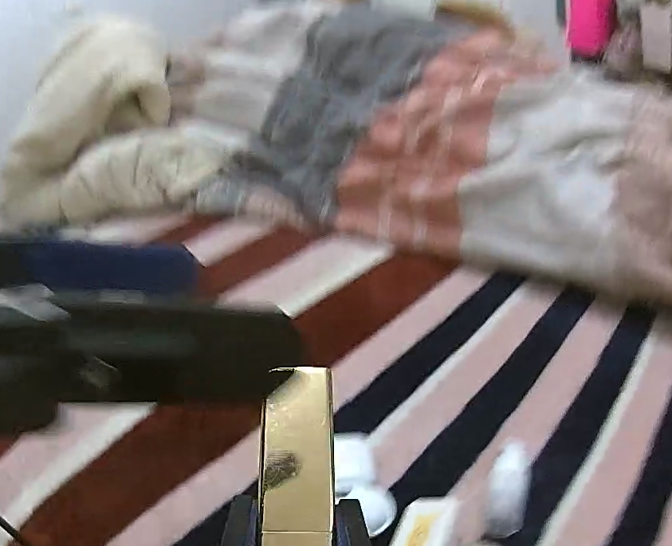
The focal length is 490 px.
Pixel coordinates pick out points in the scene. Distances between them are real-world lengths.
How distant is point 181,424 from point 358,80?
53.0 centimetres

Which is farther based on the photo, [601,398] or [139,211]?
[139,211]

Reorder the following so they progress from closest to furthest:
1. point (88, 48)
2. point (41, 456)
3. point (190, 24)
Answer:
point (41, 456) < point (88, 48) < point (190, 24)

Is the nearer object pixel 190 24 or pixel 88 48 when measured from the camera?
pixel 88 48

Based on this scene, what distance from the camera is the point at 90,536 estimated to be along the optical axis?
0.847 ft

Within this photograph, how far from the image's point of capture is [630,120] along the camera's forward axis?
482 millimetres

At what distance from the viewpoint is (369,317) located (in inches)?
17.46

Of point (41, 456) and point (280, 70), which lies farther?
point (280, 70)

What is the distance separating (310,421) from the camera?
0.108 meters

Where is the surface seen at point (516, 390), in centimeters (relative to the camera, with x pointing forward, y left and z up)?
(35.6, -14.2, -8.4)

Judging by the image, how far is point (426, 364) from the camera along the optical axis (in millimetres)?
386

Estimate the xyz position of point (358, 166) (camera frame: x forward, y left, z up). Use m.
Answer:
(0.571, -0.027, 0.126)

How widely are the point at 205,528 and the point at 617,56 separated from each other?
2.643 meters

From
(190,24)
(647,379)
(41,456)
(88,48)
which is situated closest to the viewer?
(41,456)

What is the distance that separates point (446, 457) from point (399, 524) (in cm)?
6.2

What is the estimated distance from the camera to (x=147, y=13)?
204.9 centimetres

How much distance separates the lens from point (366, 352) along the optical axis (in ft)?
1.321

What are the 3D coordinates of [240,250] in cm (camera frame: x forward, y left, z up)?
(56.3, 10.9, 2.7)

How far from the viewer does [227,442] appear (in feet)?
1.068

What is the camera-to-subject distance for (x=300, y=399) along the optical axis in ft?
0.364

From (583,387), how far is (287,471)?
333mm

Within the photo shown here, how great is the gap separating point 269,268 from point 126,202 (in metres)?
0.289

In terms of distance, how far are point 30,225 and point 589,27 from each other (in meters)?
2.496
